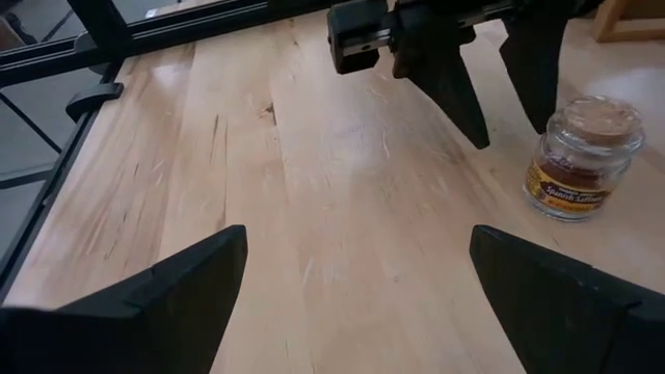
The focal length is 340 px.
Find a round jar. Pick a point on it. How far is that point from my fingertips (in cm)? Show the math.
Where the fingertips would meet: at (362, 244), depth ≈ 10.9 cm
Round jar: at (592, 140), depth ≈ 15.9 cm
Ahead = object depth − fingertip depth = 15.9 − 10.9 = 5.0 cm
Right of the fingertips ≈ 11.5 cm
Down from the fingertips ≈ -4.0 cm
Total distance = √(ahead² + right² + down²) = √(5.0² + 11.5² + (-4.0)²) = 13.2 cm
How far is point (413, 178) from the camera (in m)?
0.23
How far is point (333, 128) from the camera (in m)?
0.27
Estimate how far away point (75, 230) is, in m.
0.24
